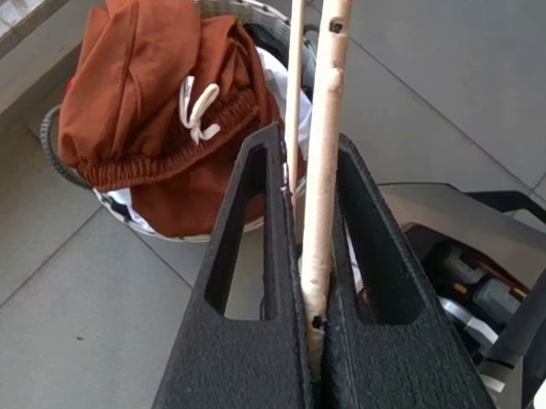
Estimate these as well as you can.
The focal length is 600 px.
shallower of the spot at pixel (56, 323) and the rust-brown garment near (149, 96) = the rust-brown garment near (149, 96)
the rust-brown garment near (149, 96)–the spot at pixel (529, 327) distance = 47 cm
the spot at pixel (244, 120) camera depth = 75 cm
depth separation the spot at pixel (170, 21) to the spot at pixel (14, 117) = 40 cm
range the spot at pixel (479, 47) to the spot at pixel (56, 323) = 105 cm
